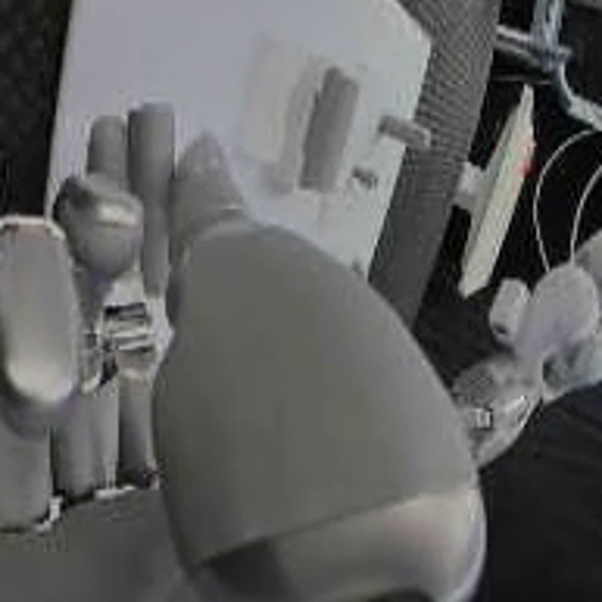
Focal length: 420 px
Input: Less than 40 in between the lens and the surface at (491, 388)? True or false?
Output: True
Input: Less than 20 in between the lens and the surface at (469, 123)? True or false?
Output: False
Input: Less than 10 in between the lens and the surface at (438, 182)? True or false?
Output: False
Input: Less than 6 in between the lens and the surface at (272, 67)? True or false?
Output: False
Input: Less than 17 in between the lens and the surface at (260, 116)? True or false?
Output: True
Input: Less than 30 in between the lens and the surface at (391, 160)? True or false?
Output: True
